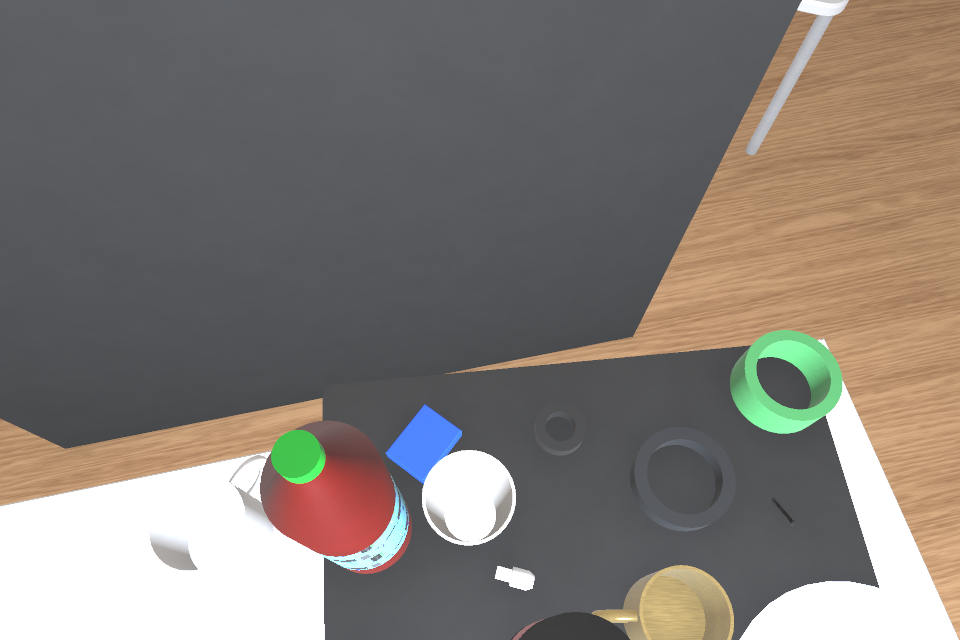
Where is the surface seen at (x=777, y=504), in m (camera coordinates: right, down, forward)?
(0.304, 0.188, 0.720)

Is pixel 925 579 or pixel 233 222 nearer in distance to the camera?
pixel 925 579

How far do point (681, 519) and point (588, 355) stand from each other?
86.1 cm

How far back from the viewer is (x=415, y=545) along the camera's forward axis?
2.322 feet

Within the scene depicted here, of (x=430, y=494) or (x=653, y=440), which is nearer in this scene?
(x=430, y=494)

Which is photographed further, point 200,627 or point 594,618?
point 200,627

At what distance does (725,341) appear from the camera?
1561 millimetres

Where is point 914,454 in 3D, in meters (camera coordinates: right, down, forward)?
(0.896, 0.277, 1.456)

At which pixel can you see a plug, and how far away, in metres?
(516,577), 0.682 metres

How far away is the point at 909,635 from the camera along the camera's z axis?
26.10 inches

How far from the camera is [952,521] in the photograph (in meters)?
1.400

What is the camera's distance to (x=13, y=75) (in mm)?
625

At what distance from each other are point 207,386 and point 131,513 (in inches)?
24.72

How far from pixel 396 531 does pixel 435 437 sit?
0.138 m

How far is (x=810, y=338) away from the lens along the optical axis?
2.457 ft

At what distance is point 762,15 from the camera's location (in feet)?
2.466

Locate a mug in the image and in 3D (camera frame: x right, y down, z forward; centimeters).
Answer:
(675, 607), at (18.8, 27.7, 68.0)

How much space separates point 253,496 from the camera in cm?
70.3

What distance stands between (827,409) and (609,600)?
0.959 ft
